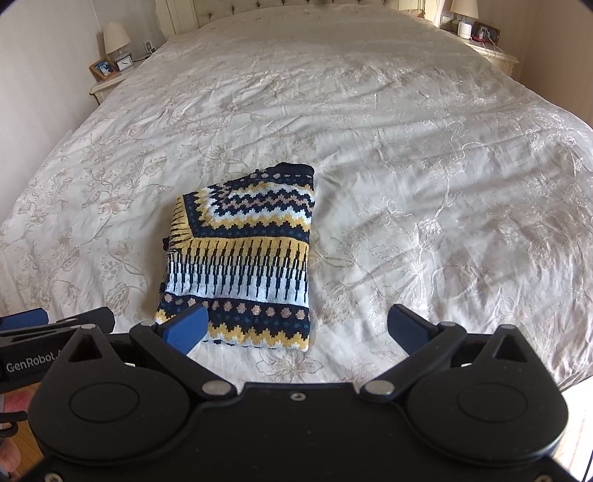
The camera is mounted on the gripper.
What distance separates the point at <351, 275> from the camera?
=> Around 433 mm
Does the point at <254, 449> fall at a range of less than 20 mm from the camera?
=> Nope
How far are the point at <467, 206> and the point at <351, 275> from each other?
=> Around 274 mm
distance camera the point at <531, 257>
=> Around 362 mm
depth check: the point at <459, 312> vs the point at <411, 432>, which is farther
=> The point at <459, 312>
How far is the point at <531, 257> located from the point at <411, 432>?
=> Around 504 mm
